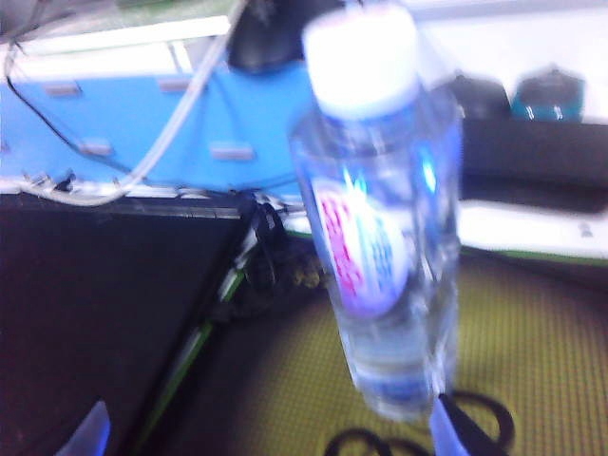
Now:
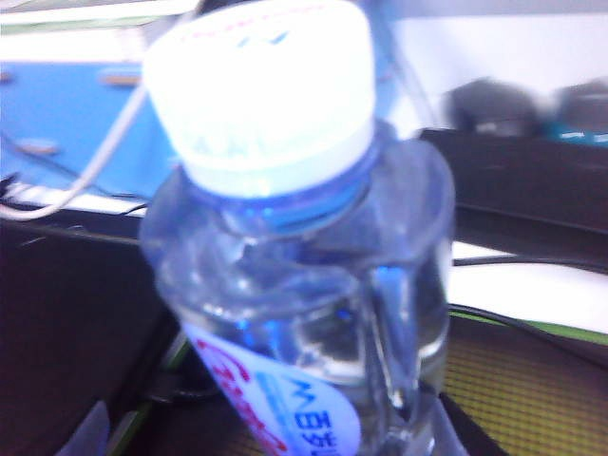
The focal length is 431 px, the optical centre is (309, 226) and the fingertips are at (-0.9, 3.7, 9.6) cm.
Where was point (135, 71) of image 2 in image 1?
[185, 80]
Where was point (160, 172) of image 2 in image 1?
[204, 162]
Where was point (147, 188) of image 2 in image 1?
[194, 177]
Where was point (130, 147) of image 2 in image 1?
[180, 142]
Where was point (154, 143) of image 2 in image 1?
[201, 137]
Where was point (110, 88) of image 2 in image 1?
[163, 95]
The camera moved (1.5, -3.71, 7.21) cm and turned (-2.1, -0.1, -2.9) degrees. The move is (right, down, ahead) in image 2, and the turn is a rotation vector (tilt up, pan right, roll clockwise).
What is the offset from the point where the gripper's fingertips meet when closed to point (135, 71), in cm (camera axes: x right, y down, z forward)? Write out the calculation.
Same point in image 1: (185, 80)
Lens distortion: small
With the camera's turn undone = (185, 80) rotated by (2.1, 0.1, 2.9) degrees = (192, 56)
Disparity in x = 192 - 135 = 57 px
Pixels from centre = 192 - 309 = -117 px
Depth = (focal length · move right - pixels from centre · move ahead) / disparity = (431 · 1.5 - (-117) · 7.21) / 57 = (646.5 - (-843.57)) / 57 = 1490.07 / 57 = 26.1 cm
Right of the camera = (x - centre x) · depth / focal length = (135 - 309) · 26.1 / 431 = -10.5 cm
Down from the camera = (y - centre y) · depth / focal length = (71 - 226) · 26.1 / 431 = -9.4 cm
Offset = (right, down, depth) - fingertips = (-10.5, -9.4, 26.1) - (-0.9, 3.7, 9.6) = (-9.6, -13.1, 16.5) cm
Would closing now pinch that exact spot? no
